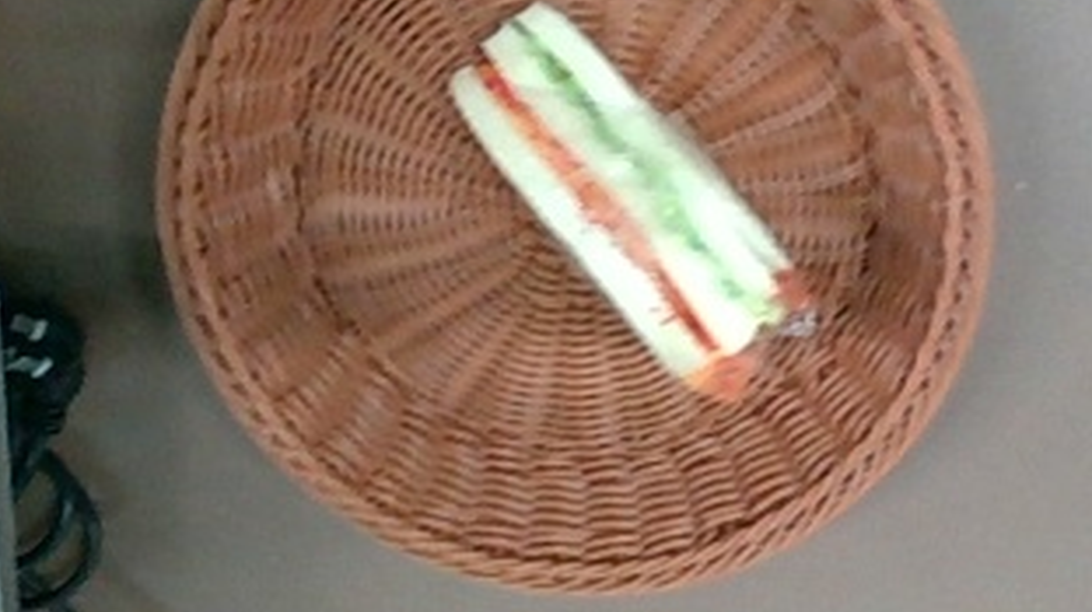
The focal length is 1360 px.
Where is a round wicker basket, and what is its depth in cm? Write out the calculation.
Location: (281, 319)
Edges: (159, 194), (992, 194)
Apparent size = 992 − 159 = 833 px
Actual size ≈ 29.2 cm
Distance from the camera = focal length × actual size ÷ apparent size = 1360 × 29.2 ÷ 833 = 47.7 cm
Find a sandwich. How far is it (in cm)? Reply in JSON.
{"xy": [624, 197], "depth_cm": 43.8}
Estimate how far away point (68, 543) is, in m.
0.59
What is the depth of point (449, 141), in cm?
50.9
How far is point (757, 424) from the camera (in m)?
0.54
